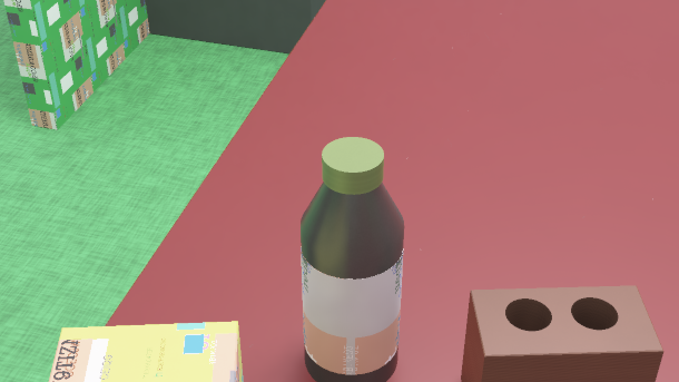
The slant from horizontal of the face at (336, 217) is 64°.
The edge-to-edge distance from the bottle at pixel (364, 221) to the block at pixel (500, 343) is 3.6 cm.
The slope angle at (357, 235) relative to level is 64°.
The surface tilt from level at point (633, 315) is 0°.
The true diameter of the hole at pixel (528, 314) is 2.3 cm.
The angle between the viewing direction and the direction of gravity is 53°.
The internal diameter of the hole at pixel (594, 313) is 2.3 cm.
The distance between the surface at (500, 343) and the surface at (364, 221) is 8.8 cm.
